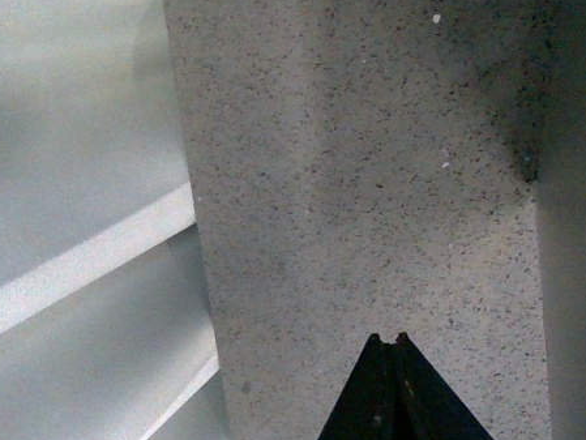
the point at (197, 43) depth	13.3 inches.
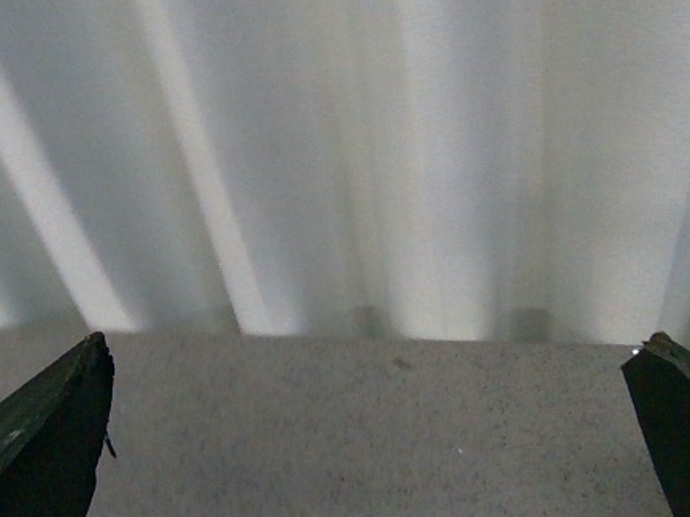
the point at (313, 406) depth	19.5 inches.
